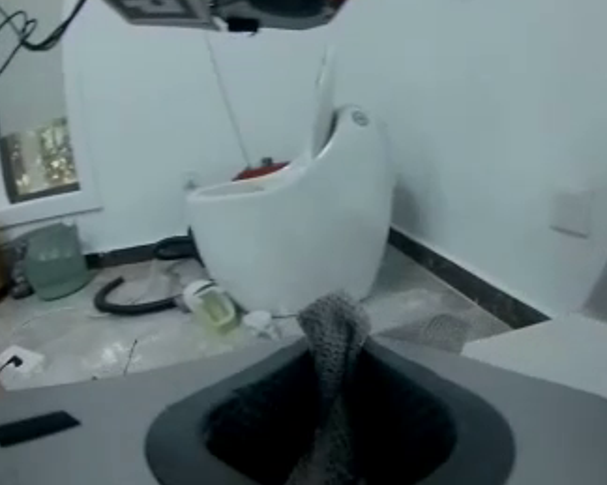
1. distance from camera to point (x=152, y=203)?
158 centimetres.
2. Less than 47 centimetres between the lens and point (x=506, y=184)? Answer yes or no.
No.
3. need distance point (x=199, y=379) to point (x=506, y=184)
75 centimetres.
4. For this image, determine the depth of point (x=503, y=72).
50 centimetres.
